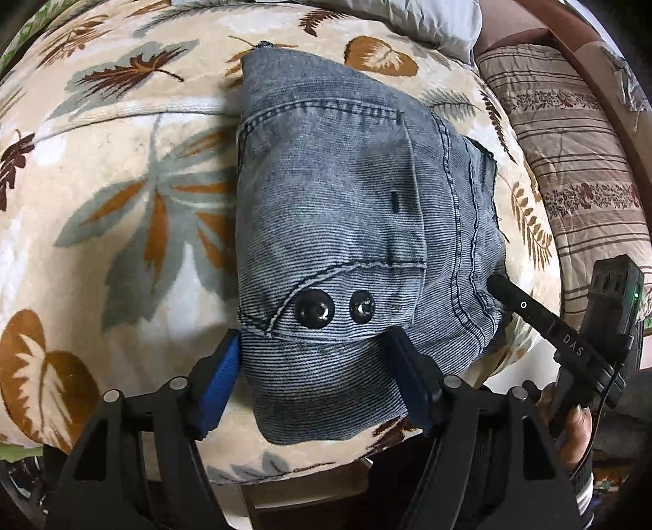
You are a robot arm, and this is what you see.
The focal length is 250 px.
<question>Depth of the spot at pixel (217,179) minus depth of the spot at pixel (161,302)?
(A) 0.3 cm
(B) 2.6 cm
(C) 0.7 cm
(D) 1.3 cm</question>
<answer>B</answer>
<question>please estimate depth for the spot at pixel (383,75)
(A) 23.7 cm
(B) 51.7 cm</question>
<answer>A</answer>
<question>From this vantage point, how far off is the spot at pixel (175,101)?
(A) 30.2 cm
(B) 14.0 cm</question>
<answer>B</answer>
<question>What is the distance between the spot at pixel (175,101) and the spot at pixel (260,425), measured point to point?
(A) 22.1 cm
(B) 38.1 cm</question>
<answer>A</answer>
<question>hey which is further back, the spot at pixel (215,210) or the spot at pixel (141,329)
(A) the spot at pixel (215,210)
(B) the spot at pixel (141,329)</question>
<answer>A</answer>
